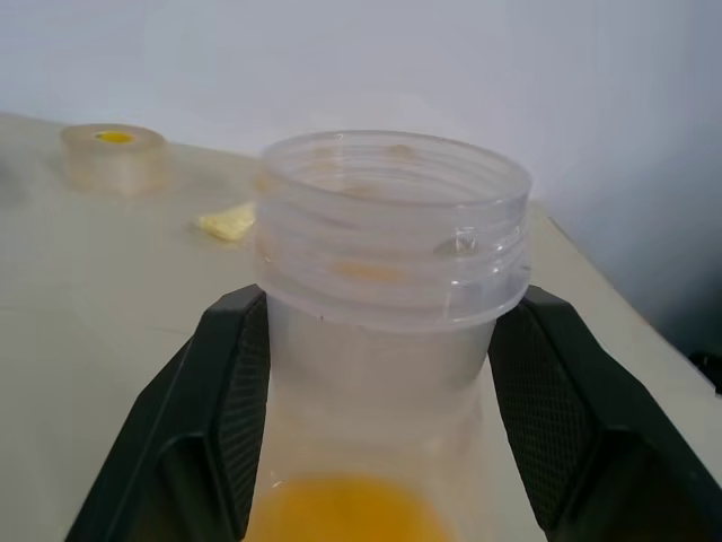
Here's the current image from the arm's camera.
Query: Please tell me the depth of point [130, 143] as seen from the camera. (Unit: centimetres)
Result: 44.8 centimetres
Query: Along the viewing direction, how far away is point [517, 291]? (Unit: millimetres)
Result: 77 millimetres
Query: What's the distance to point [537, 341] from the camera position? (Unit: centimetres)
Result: 7.2 centimetres
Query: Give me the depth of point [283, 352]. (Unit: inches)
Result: 3.3 inches
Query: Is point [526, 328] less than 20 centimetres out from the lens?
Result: yes
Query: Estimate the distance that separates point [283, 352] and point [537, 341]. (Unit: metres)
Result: 0.045 metres
